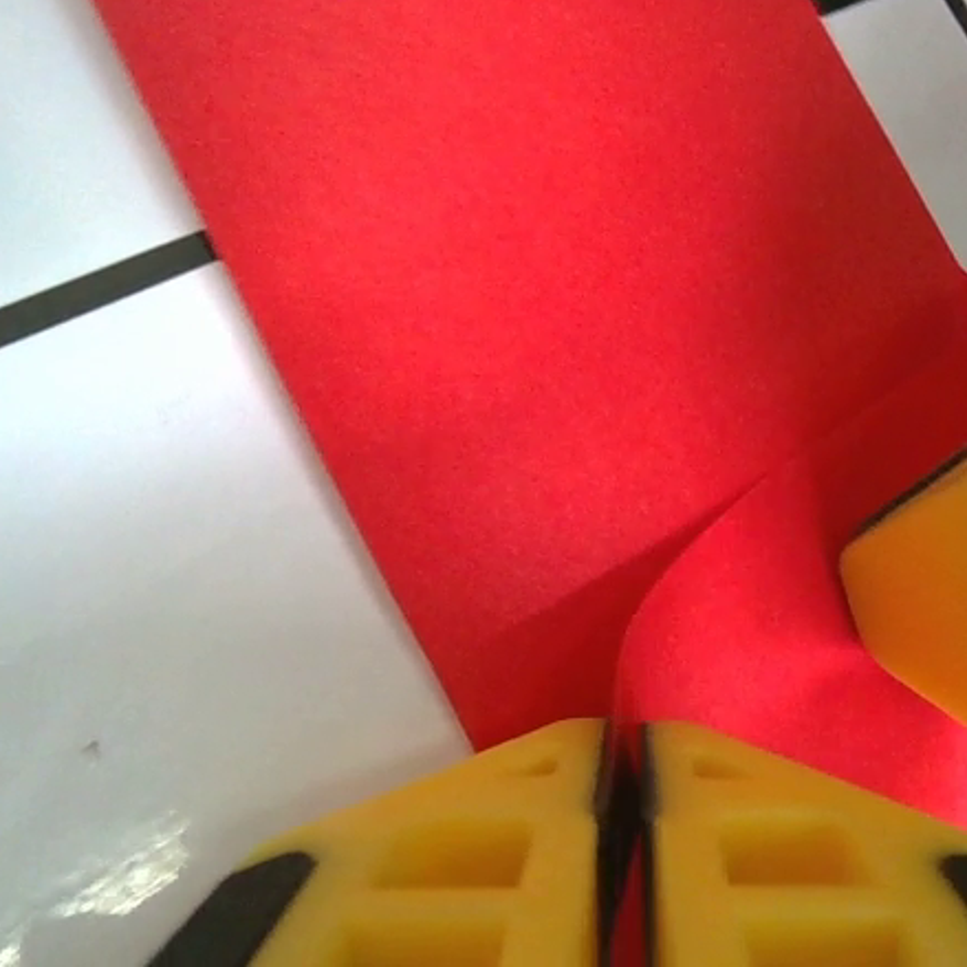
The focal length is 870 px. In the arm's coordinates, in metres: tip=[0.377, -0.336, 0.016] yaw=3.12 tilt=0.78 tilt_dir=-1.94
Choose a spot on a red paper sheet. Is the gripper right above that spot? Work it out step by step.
Red paper sheet: pixel (615, 311)
Where the gripper would land: (610, 756)
Offset right in the image ≈ 0.000 m
Offset up in the image ≈ 0.054 m
Image right, in the arm's axes = (cos(yaw), sin(yaw)) = (cos(3.12), sin(3.12)) = (-1.000, 0.022)
Image up, in the arm's axes = (-sin(yaw), cos(yaw)) = (-0.022, -1.000)
Move = offset right · image right + offset up · image up = 0.000 · (-1.000, 0.022) + 0.054 · (-0.022, -1.000) = (-0.001, -0.054) m
Goal = tip + move = (0.377, -0.336) + (-0.001, -0.054) = (0.376, -0.390) m
Distance to move = √((-0.001)² + (-0.054)²) = 0.054 m
Lined up (within 0.02 m)? 0.054 ≥ 0.02, so no
